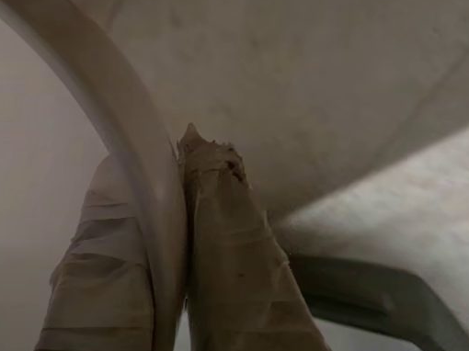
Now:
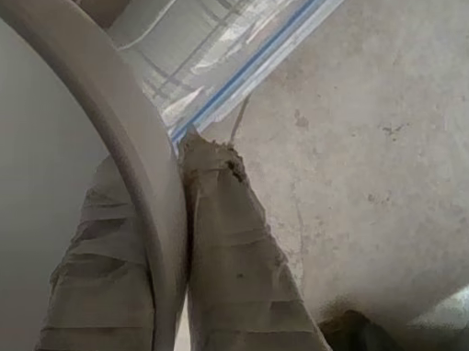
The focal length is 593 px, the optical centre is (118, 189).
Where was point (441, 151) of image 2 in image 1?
[298, 71]
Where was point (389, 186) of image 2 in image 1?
[246, 100]
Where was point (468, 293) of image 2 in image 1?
[300, 218]
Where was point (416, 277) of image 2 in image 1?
[256, 198]
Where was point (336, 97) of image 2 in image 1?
[211, 0]
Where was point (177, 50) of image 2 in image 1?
out of view
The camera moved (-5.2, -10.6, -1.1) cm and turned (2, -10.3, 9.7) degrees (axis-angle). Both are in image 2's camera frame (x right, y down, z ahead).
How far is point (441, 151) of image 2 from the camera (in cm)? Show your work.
In image 1: (298, 71)
Lens distortion: small
Corrected for the turn = (298, 71) rotated by (-2, 10.3, -9.7) degrees = (397, 45)
Disparity in y = 45 - 151 = -106 px
Pixels from centre = 45 - 189 = -144 px
Depth = (focal length * move down - pixels from centre * move ahead) / disparity = (593 * (-10.6) - (-144) * (-1.1)) / (-106) = (-6285.8 - 158.4) / (-106) = -6444.2 / (-106) = 60.8 cm
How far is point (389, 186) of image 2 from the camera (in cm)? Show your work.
In image 1: (246, 100)
Lens distortion: small
Corrected for the turn = (246, 100) rotated by (-2, 10.3, -9.7) degrees = (345, 86)
Disparity in y = 86 - 186 = -100 px
Pixels from centre = 86 - 189 = -103 px
Depth = (focal length * move down - pixels from centre * move ahead) / disparity = (593 * (-10.6) - (-103) * (-1.1)) / (-100) = (-6285.8 - 113.3) / (-100) = -6399.1 / (-100) = 64.0 cm
